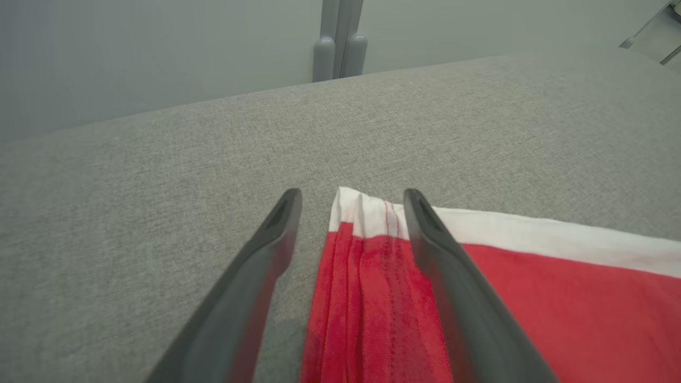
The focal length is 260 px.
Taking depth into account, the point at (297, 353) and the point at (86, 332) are three inches apart.
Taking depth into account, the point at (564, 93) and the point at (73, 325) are sixteen inches apart.
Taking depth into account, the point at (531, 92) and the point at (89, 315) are fourteen inches apart.
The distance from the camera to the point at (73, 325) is four inches.
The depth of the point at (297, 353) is four inches.
